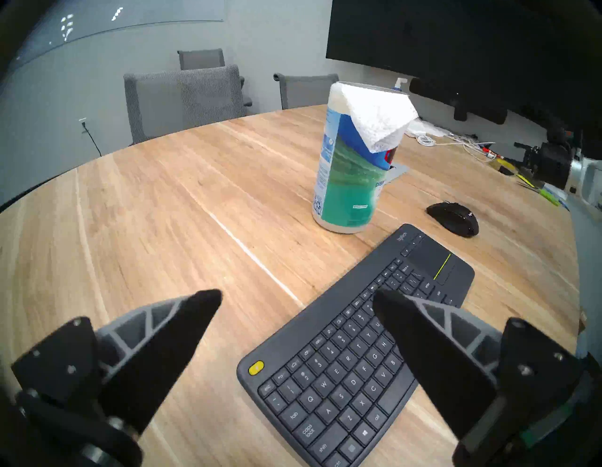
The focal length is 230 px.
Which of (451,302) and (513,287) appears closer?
(451,302)

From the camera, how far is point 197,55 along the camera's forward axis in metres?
1.877

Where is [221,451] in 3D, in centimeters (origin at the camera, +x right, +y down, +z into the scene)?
(-6.7, 18.8, 16.0)

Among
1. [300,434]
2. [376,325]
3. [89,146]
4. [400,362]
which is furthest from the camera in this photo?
[89,146]

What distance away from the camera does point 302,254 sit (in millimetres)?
343

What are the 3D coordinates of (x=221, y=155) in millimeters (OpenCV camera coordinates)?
(-199, -197, 572)

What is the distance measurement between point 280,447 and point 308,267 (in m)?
0.208

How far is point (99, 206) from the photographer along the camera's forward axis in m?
0.383

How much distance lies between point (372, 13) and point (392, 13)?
0.110 metres

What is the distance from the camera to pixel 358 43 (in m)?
1.110

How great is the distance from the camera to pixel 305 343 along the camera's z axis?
225 millimetres

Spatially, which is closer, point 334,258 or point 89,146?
point 334,258

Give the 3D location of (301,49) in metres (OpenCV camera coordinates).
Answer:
(0.016, -1.327, 1.517)

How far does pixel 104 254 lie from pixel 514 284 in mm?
663

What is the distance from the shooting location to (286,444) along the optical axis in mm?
171

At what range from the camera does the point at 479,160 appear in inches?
30.65

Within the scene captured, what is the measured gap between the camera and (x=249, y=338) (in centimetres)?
24.2

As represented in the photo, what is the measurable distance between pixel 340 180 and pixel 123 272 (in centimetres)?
32.7

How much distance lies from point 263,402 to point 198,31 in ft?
9.174

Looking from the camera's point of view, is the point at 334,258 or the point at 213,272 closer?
the point at 213,272

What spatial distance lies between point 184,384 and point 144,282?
146 millimetres

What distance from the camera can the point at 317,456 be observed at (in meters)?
0.155

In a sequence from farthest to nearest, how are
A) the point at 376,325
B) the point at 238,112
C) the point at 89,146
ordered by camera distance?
the point at 89,146
the point at 238,112
the point at 376,325
